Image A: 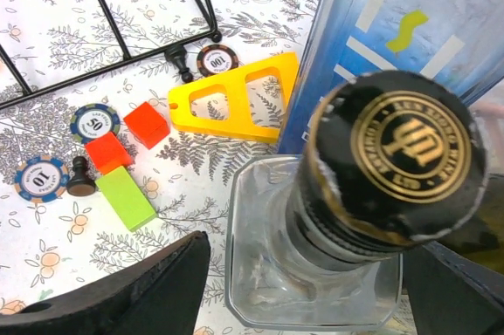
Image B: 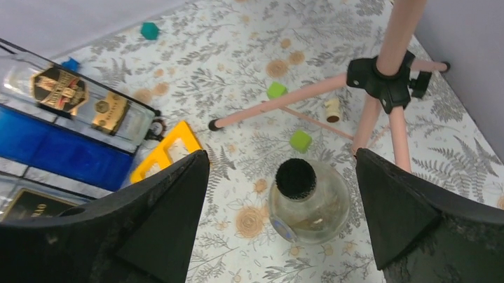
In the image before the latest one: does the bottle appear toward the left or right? Right.
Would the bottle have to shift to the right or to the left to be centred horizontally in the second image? Right.
